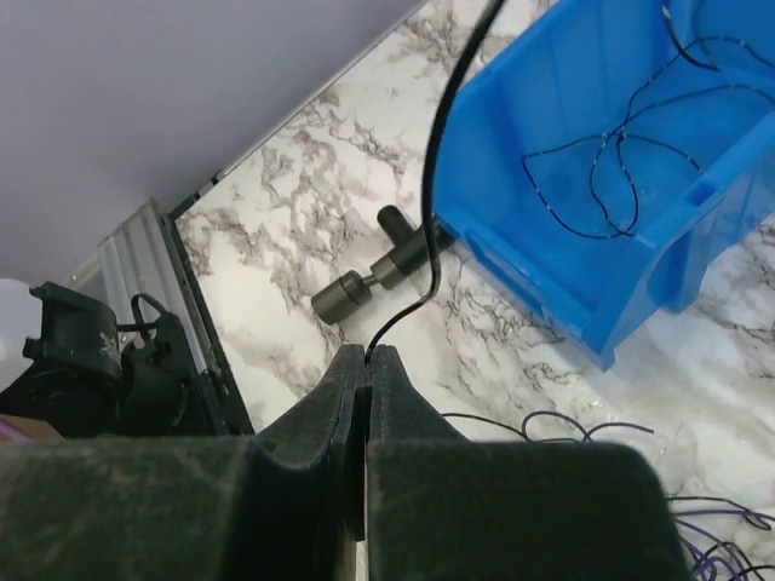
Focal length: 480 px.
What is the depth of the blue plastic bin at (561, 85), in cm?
27.8
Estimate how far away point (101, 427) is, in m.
0.33
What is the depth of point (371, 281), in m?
0.37
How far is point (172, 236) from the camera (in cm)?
54.2
